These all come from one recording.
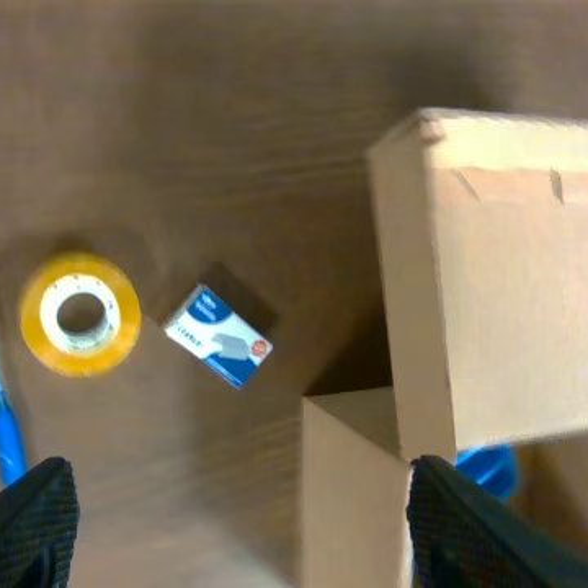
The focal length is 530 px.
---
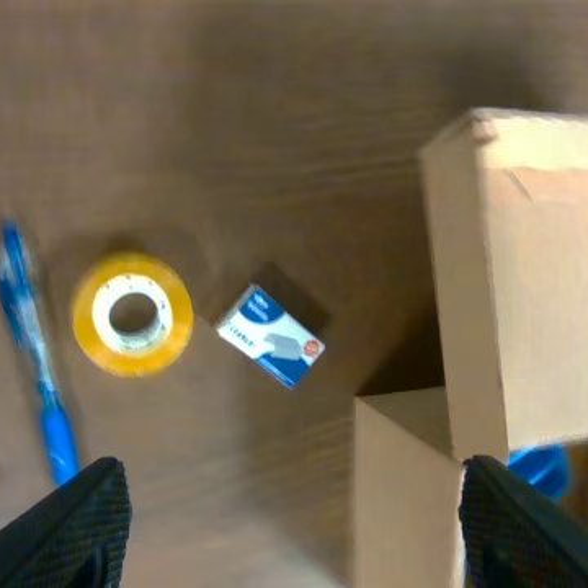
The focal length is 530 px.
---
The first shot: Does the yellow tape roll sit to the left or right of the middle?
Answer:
left
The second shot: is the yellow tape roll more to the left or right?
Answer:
left
